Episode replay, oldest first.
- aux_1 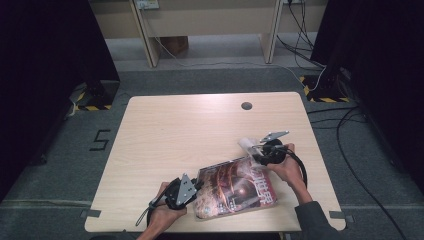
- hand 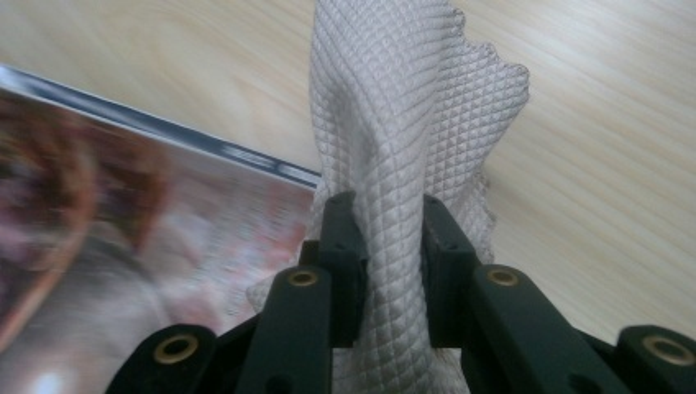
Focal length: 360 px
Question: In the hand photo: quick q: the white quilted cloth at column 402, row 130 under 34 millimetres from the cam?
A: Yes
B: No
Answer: B

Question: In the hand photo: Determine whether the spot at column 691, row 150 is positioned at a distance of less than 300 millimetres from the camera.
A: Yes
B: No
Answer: A

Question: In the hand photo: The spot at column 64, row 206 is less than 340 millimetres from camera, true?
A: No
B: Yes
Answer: B

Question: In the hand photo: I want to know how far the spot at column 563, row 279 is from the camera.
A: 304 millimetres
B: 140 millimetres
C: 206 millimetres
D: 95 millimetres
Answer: B

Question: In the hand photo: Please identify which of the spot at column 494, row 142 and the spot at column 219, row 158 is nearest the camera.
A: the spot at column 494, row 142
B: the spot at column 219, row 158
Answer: A

